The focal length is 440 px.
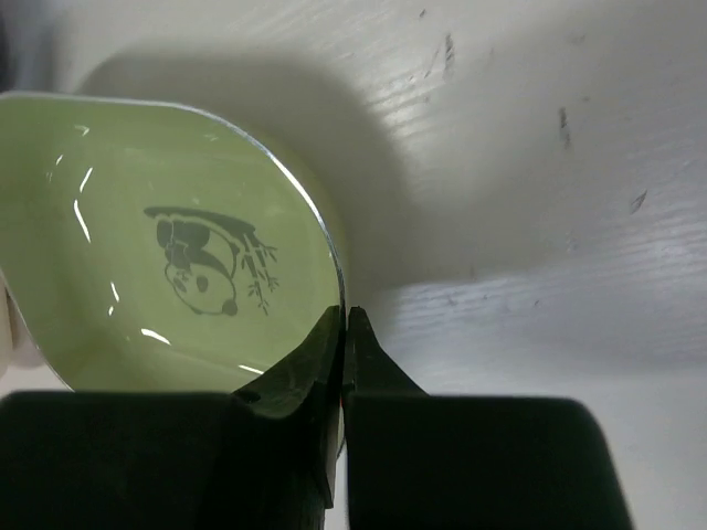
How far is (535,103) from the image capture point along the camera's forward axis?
11.2 cm

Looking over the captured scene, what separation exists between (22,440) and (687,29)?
0.134 metres

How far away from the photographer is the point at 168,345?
20.1cm

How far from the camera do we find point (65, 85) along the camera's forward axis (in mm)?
153

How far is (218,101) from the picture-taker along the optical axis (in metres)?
0.138

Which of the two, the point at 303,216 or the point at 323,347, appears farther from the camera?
the point at 303,216

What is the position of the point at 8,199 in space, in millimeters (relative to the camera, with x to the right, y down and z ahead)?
(-135, -24, 163)

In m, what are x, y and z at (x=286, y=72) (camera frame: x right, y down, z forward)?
(-0.023, -0.056, 0.127)

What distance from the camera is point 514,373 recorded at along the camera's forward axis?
0.154 metres

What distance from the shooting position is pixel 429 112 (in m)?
0.121

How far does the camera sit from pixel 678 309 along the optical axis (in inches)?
4.94

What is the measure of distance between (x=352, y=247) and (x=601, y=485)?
122 millimetres

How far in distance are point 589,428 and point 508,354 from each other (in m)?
0.124

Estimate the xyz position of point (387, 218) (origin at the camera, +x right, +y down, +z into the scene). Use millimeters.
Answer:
(8, -14, 140)

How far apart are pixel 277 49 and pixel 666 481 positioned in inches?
7.83

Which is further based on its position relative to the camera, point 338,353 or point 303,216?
point 303,216

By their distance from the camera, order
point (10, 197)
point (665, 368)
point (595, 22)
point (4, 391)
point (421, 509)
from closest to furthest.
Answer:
1. point (421, 509)
2. point (595, 22)
3. point (665, 368)
4. point (10, 197)
5. point (4, 391)

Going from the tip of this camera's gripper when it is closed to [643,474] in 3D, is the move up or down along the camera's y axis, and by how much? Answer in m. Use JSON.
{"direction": "down", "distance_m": 0.059}

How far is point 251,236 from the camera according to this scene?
0.518 feet

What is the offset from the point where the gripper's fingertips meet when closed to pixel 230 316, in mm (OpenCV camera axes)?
(-49, 4, 31)

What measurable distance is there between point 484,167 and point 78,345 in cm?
18.8

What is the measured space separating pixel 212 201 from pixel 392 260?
0.224ft

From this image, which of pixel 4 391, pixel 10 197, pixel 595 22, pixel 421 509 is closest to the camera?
pixel 421 509

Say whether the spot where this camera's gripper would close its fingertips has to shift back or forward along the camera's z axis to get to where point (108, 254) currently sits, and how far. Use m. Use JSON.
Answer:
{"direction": "forward", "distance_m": 0.036}

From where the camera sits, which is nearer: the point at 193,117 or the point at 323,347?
the point at 323,347

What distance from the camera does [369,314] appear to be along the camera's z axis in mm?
160

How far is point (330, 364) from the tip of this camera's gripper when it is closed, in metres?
0.056
